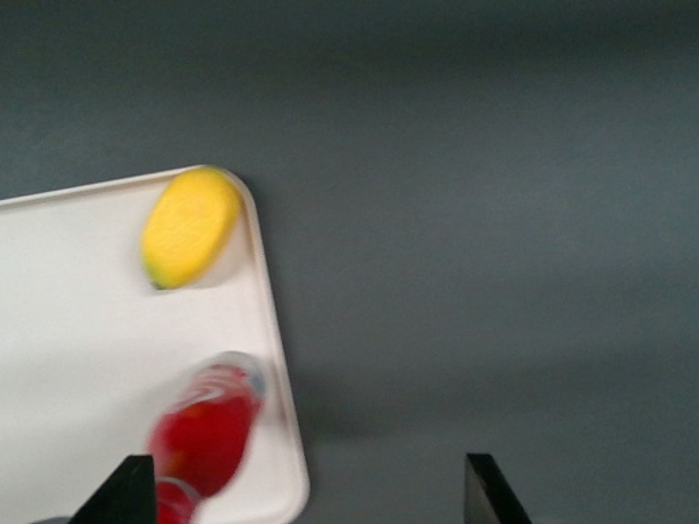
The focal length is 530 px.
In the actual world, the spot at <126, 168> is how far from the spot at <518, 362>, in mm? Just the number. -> 322
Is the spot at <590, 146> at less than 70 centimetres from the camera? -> Yes
